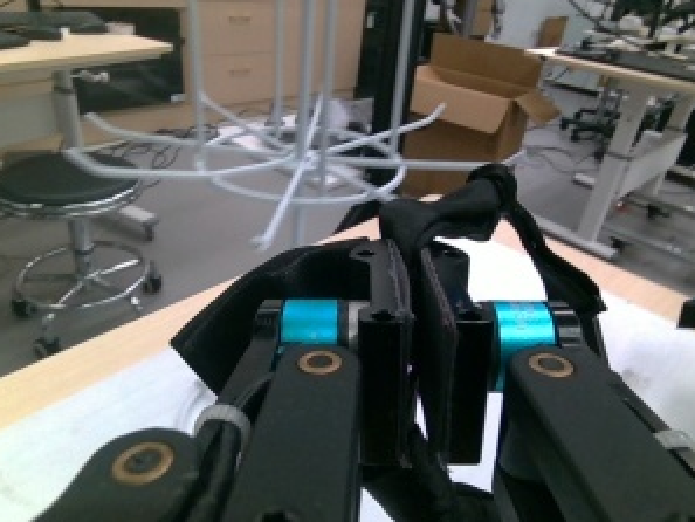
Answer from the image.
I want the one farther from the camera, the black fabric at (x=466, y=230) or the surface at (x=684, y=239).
the surface at (x=684, y=239)
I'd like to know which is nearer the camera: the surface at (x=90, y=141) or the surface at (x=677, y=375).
the surface at (x=677, y=375)
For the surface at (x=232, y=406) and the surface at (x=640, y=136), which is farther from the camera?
the surface at (x=640, y=136)
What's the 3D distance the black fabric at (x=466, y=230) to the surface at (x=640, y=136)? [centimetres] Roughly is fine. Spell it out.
two hundred fifty-six centimetres
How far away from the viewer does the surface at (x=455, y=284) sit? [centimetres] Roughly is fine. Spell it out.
nine centimetres
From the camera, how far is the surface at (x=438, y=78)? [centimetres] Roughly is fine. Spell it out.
two hundred twenty-five centimetres
